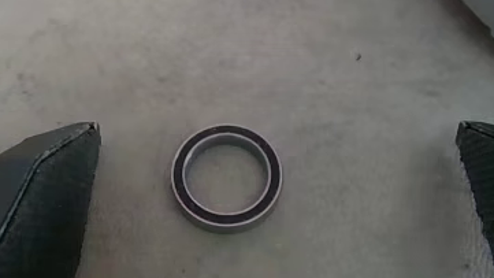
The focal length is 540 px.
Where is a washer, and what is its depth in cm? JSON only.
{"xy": [223, 134], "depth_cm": 10.4}
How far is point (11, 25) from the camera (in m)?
0.119
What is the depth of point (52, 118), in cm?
10.8
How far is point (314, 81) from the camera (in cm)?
11.2
